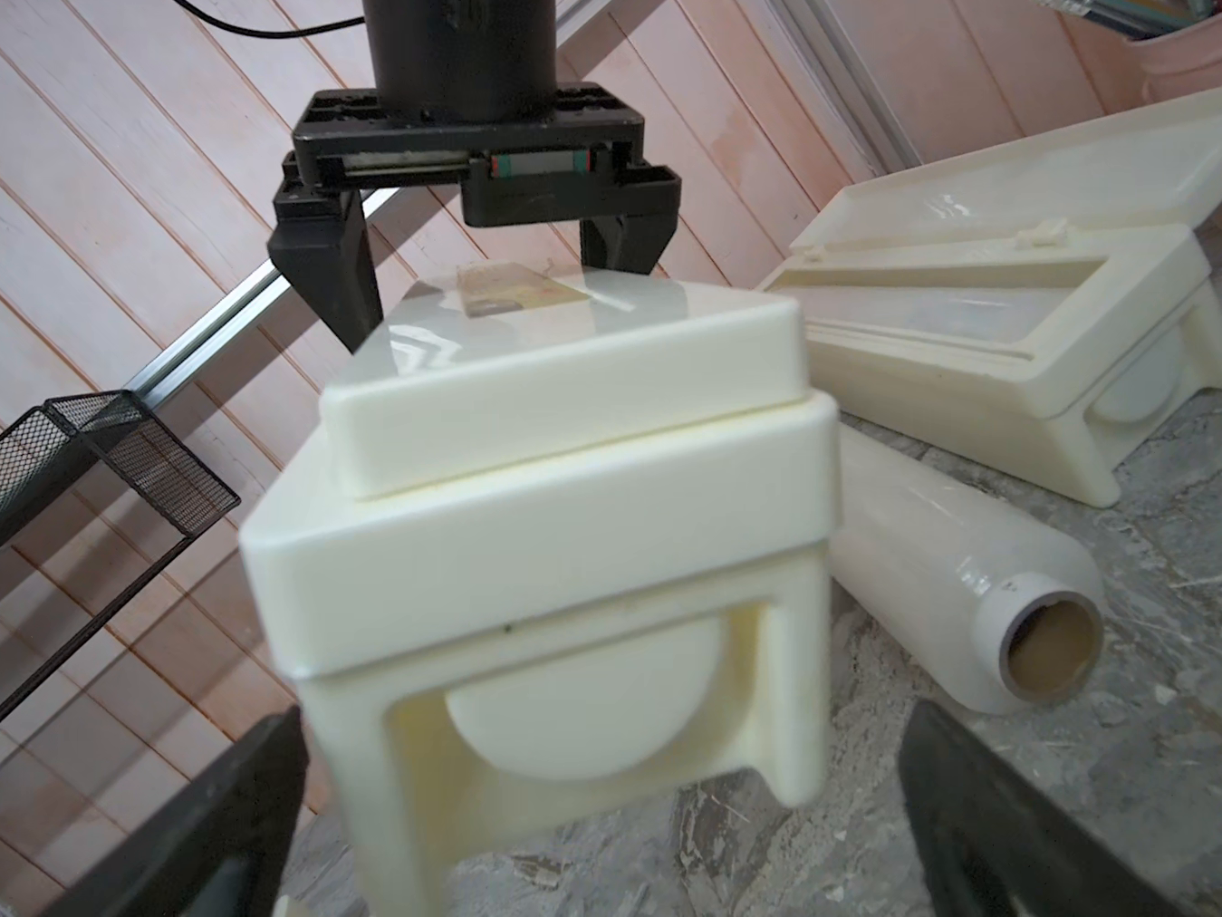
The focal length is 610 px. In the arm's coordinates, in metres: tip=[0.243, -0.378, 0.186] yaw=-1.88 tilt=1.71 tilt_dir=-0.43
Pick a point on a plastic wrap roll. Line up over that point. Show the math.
Plastic wrap roll: at (959, 573)
Spot straight below the gripper: (600, 731)
Offset right in the picture ≈ 0.070 m
Offset up in the picture ≈ 0.110 m
Picture right, in the arm's axes = (cos(yaw), sin(yaw)) = (cos(-1.88), sin(-1.88)) = (-0.304, -0.953)
Picture up, in the arm's axes = (-sin(yaw), cos(yaw)) = (0.953, -0.304)
Move = offset right · picture right + offset up · picture up = 0.070 · (-0.304, -0.953) + 0.110 · (0.953, -0.304) = (0.084, -0.100) m
Goal = tip + move = (0.243, -0.378) + (0.084, -0.100) = (0.327, -0.478) m
Length of the move = √(0.084² + (-0.100)²) = 0.131 m
Lined up to begin with (within 0.02 m)? 0.131 ≥ 0.02, so no
